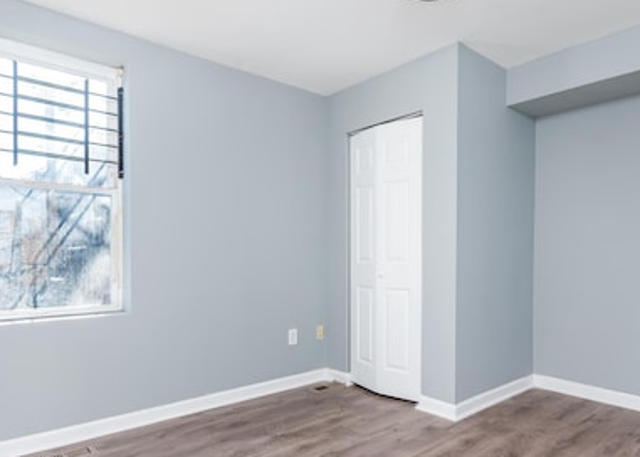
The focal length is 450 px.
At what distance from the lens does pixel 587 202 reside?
3.34m

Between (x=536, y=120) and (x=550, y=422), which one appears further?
(x=536, y=120)

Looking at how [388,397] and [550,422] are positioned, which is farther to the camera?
[388,397]

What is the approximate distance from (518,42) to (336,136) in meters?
1.57

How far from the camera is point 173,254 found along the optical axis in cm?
310

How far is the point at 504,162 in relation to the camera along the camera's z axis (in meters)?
3.38

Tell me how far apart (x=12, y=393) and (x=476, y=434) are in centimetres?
263

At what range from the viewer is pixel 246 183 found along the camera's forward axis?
3.49m

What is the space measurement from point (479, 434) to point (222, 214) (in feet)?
7.44

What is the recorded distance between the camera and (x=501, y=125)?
3.36 m

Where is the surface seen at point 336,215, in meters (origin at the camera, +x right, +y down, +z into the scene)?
(0.16, -0.09, 3.93)

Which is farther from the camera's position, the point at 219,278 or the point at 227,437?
the point at 219,278

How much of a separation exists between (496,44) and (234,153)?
1969mm

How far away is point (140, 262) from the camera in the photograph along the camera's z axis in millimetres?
2952

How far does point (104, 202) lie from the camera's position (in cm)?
295

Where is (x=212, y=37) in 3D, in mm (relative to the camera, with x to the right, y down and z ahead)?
(-680, -1211, 3040)

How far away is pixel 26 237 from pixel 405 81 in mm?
2665

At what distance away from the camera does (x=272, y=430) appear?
2744mm

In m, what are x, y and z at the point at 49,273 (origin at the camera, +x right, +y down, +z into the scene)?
(-1.58, 0.27, 2.73)

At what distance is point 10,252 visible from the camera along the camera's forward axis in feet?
8.57

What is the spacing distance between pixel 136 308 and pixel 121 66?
153 centimetres
